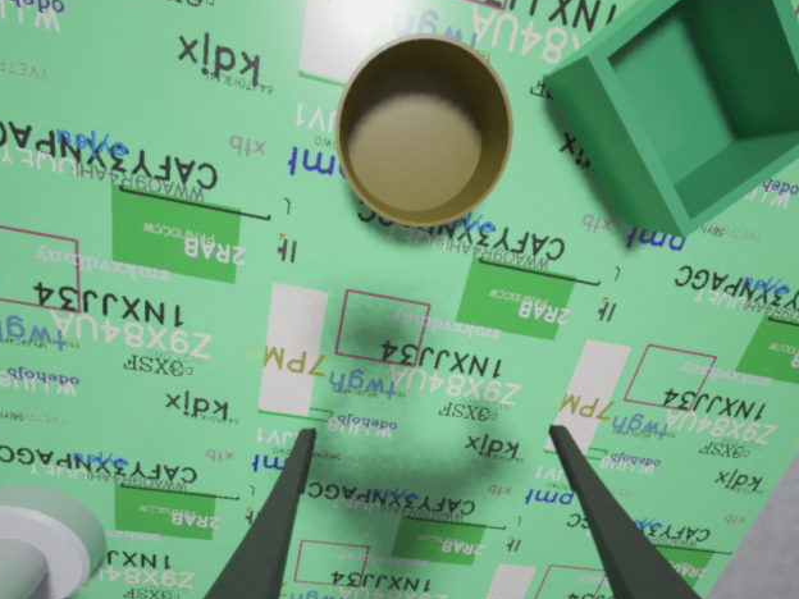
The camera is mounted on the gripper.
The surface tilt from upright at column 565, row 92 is 0 degrees.
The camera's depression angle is 71 degrees.
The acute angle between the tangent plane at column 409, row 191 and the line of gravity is 90 degrees.
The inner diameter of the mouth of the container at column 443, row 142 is 73 mm.
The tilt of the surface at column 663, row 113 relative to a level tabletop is 0 degrees.
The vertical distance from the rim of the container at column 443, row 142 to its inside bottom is 41 mm.
